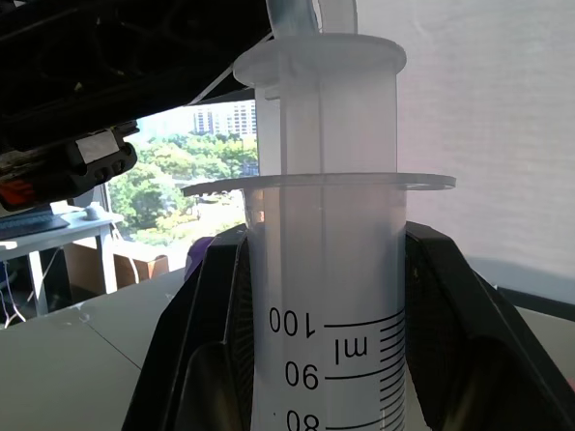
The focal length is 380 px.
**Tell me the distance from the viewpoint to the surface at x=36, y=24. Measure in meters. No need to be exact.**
0.06

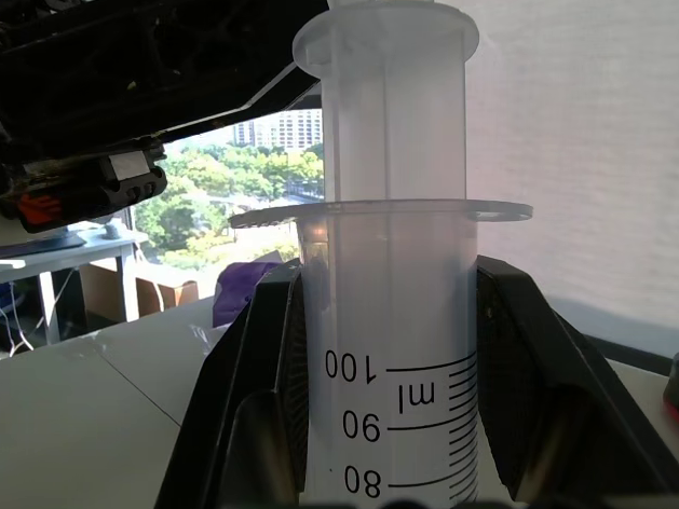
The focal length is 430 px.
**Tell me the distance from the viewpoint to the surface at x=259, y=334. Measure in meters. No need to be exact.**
0.07

